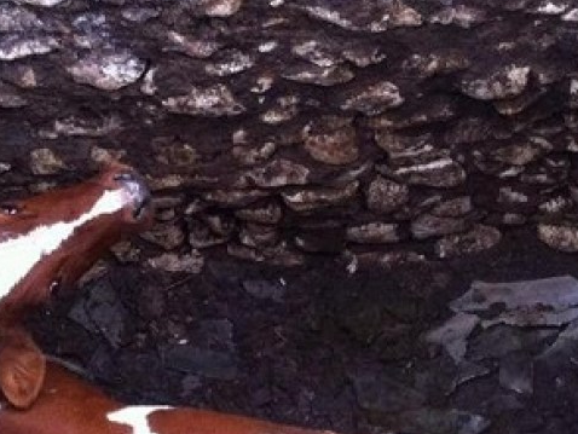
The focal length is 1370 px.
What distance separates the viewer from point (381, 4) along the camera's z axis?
9.56 ft

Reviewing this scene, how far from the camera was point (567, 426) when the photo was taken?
3788 millimetres

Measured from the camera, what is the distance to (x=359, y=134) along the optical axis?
3343 millimetres

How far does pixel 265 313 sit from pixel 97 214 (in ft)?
2.97

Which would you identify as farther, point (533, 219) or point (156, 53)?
point (533, 219)

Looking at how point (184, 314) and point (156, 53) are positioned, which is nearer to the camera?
point (156, 53)

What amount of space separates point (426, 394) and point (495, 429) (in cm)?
21

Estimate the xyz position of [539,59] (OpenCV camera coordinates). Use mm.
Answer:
(566, -355, 3123)

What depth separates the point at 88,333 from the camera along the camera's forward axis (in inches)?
152

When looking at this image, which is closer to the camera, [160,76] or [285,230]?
[160,76]

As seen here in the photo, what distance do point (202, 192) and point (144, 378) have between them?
0.61m

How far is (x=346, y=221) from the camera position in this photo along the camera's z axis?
3683 millimetres

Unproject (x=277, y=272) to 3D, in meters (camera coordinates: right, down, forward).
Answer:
(-0.03, 0.16, 3.88)

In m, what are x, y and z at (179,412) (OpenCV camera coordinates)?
(-0.25, 0.44, 3.09)

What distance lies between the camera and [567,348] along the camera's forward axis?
3.85m

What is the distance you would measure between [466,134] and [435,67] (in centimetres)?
31

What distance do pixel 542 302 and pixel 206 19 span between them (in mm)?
1437

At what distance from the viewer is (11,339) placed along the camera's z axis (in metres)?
3.15

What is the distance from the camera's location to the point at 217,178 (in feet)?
11.4

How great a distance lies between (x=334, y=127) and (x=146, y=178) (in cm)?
51

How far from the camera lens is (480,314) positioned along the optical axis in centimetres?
386
